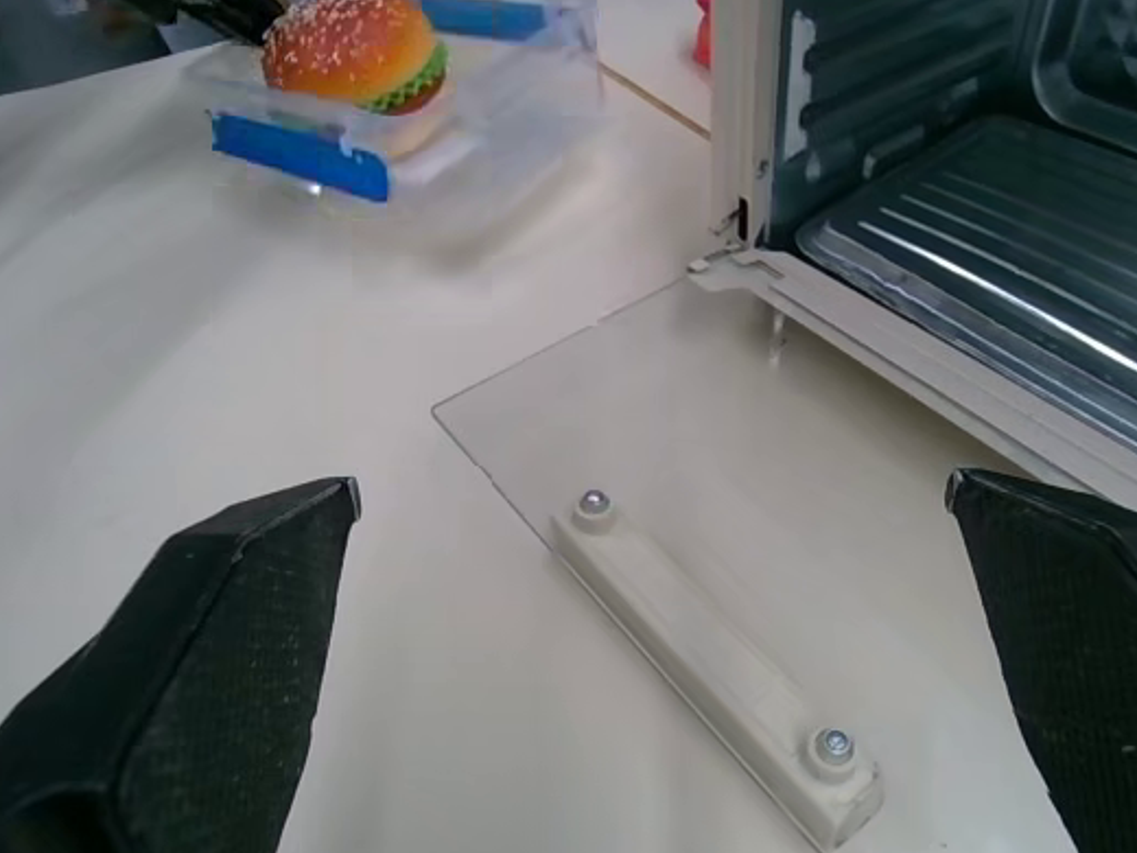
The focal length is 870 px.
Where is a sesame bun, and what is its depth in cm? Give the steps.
Pixel: (357, 42)
Edges: (276, 23), (444, 61)
Apparent size = √((444 − 276)² + (61 − 23)²) = 172 px
True size ≈ 8.5 cm
Depth = focal length × true size ÷ apparent size = 870 × 8.5 ÷ 172 = 43.0 cm
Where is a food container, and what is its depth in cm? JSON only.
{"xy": [449, 167], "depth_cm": 45.7}
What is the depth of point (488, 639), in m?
0.265
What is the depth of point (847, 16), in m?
0.308
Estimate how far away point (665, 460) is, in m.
0.316
